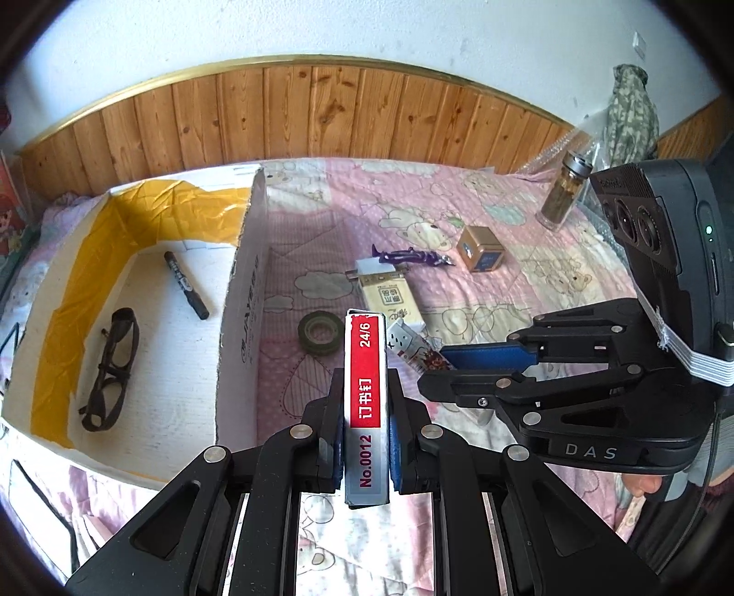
**Let me know the depth of the surface at 536,415.
A) 0.084 m B) 0.127 m**
A) 0.084 m

**How far away does the surface at 467,316 sit from the point where this was shot?
A) 0.081 m B) 0.163 m C) 0.328 m D) 0.659 m**
C) 0.328 m

**I need to know: is the surface at 458,231 nearer the camera than the surface at 437,366 is?
A) Yes B) No**
B) No

